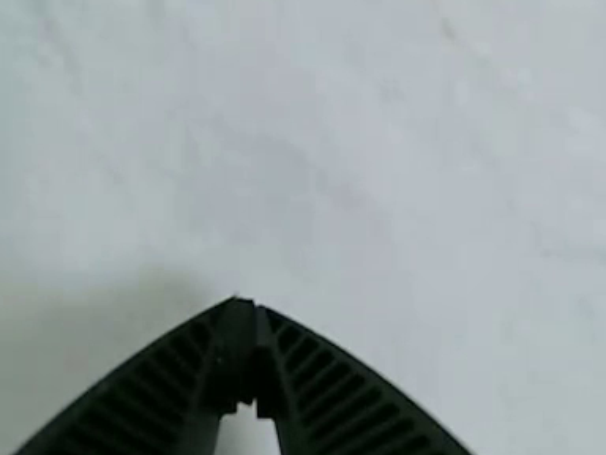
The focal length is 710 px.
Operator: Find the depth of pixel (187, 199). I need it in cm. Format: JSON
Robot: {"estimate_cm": 14.4}
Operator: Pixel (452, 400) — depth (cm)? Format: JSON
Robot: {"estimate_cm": 13.6}
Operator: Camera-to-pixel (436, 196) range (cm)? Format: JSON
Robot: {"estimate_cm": 14.1}
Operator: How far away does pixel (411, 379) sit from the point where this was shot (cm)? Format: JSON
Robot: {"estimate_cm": 13.7}
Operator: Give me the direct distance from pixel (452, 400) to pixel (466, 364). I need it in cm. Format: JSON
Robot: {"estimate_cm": 0.7}
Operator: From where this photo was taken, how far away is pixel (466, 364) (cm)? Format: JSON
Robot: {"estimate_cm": 13.6}
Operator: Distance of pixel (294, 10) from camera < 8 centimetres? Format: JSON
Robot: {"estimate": false}
